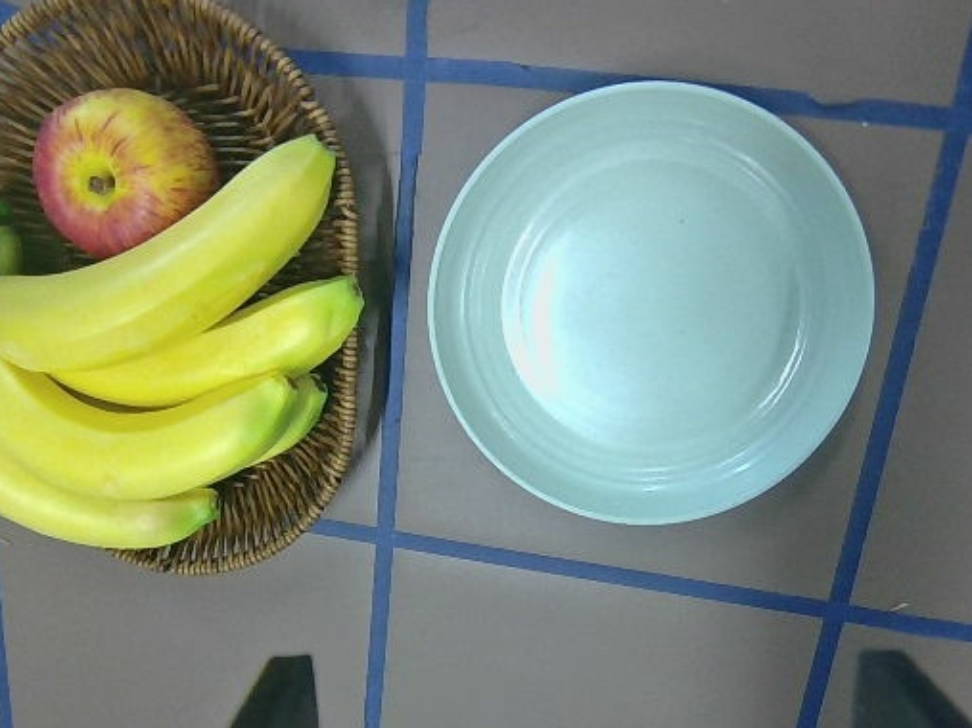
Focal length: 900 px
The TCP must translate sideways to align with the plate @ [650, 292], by 0.04 m right.
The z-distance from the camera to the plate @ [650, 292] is 0.41 m.
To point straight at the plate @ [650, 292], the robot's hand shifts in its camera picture up.
